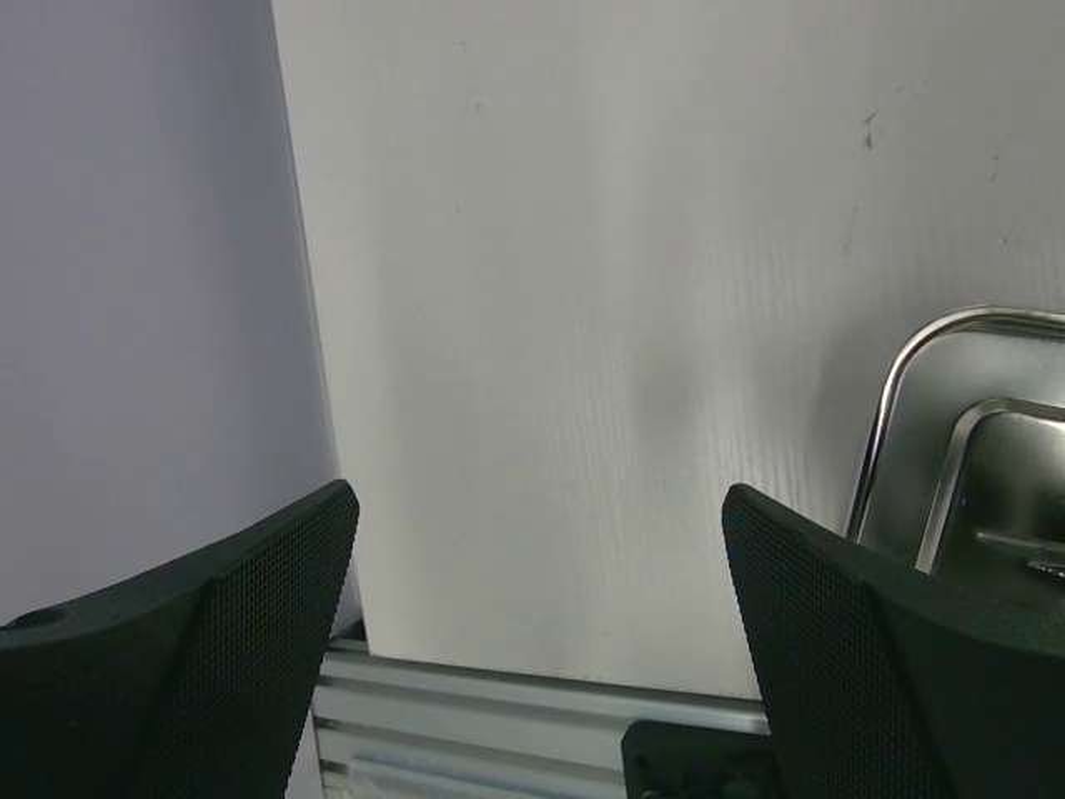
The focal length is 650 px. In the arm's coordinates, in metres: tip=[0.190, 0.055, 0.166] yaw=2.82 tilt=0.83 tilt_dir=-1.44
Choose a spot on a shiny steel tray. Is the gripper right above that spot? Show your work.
Shiny steel tray: at (959, 498)
Going straight down, the gripper lands at: (693, 408)
Error right in the image: about 0.104 m
Error up in the image: about -0.028 m
Image right, in the arm's axes = (cos(yaw), sin(yaw)) = (cos(2.82), sin(2.82)) = (-0.949, 0.316)
Image up, in the arm's axes = (-sin(yaw), cos(yaw)) = (-0.316, -0.949)
Move = error right * image right + error up * image up = 0.104 * (-0.949, 0.316) + (-0.028) * (-0.316, -0.949) = (-0.090, 0.059) m
Target = tip + move = (0.190, 0.055) + (-0.090, 0.059) = (0.100, 0.114) m
Length of the move = sqrt((-0.090)^2 + 0.059^2) = 0.108 m
Lined up (within 0.02 m)? 0.108 >= 0.02, so no
